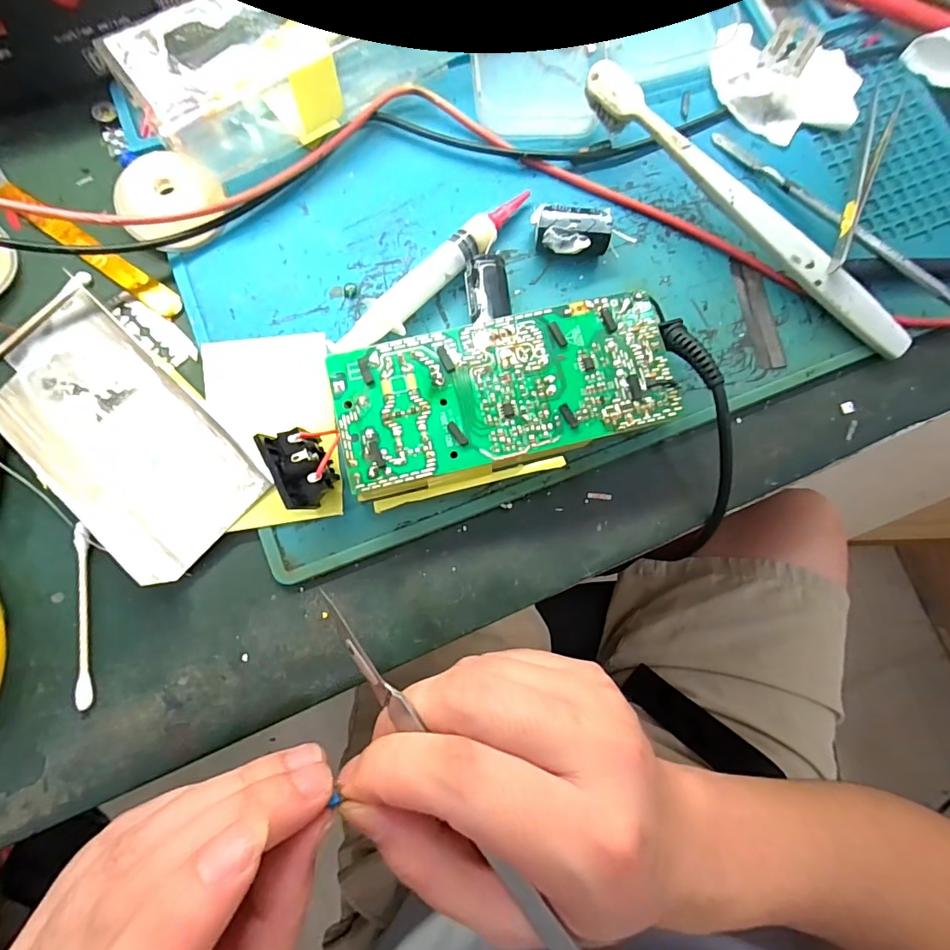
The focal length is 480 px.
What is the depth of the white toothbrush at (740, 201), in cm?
21.7
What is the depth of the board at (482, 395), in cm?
19.9
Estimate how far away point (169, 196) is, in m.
0.203
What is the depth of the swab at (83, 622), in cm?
19.0
